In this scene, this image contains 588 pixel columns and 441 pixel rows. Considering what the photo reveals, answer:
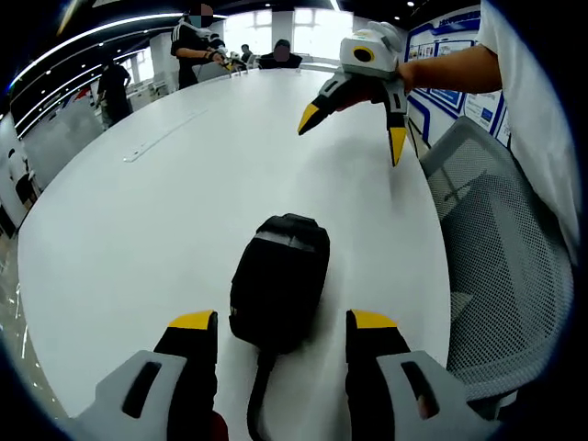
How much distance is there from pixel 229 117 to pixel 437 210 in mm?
515

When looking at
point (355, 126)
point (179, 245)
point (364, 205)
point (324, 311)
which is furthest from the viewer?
point (355, 126)

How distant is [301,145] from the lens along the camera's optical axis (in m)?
0.332

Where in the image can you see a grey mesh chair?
(496, 231)

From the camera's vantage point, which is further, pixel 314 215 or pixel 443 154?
pixel 443 154

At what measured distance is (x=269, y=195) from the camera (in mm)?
242

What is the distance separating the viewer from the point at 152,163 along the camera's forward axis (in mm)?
295

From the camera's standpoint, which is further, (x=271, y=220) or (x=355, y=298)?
(x=355, y=298)

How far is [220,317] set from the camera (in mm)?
144

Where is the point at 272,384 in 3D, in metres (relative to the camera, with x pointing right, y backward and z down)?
(-0.014, -0.110, 0.123)

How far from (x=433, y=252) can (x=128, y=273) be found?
14.41 inches

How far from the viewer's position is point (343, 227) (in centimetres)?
21.3

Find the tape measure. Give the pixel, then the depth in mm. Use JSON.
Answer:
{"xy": [280, 280], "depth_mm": 85}

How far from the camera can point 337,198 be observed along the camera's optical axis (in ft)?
0.797

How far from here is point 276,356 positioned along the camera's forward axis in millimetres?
124

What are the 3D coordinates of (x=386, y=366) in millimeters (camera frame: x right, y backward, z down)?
(37, -52, 54)

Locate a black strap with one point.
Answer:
[255, 401]

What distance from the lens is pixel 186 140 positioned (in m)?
0.351

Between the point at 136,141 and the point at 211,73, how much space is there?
1131mm

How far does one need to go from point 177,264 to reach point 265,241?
13.6 cm
